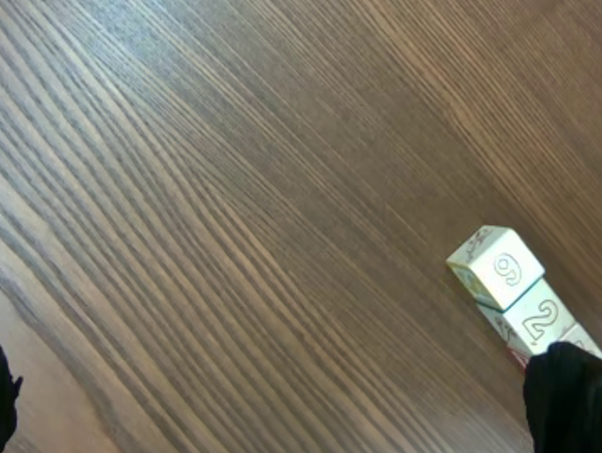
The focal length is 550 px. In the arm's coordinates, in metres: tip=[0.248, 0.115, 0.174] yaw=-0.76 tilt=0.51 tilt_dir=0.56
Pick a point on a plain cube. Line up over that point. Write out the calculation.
Plain cube: at (496, 265)
Where the gripper would land: (227, 256)
Error right in the picture ≈ 0.132 m
Error up in the picture ≈ -0.001 m
Picture right, in the arm's axes = (cos(yaw), sin(yaw)) = (cos(-0.76), sin(-0.76)) = (0.725, -0.689)
Picture up, in the arm's axes = (-sin(yaw), cos(yaw)) = (0.689, 0.725)
Move = error right · picture right + error up · picture up = 0.132 · (0.725, -0.689) + (-0.001) · (0.689, 0.725) = (0.095, -0.092) m
Goal = tip + move = (0.248, 0.115) + (0.095, -0.092) = (0.343, 0.023) m
Distance to move = √(0.095² + (-0.092)²) = 0.132 m
Already lined up (within 0.02 m)? 0.132 ≥ 0.02, so no
